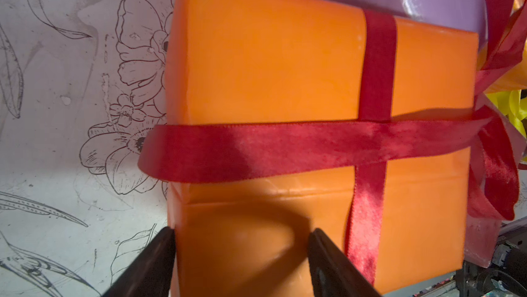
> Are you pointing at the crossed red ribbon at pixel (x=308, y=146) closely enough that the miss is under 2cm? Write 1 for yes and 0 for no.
0
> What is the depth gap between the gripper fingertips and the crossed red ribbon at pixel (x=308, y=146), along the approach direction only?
About 1.2cm along the axis.
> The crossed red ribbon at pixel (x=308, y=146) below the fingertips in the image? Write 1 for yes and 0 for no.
0.
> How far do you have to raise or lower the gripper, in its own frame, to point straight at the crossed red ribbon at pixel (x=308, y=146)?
Go 4.0cm up.
